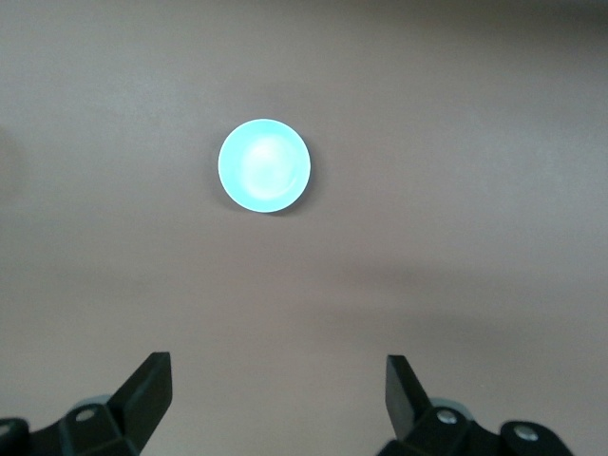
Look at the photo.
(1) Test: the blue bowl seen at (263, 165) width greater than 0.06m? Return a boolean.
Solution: True
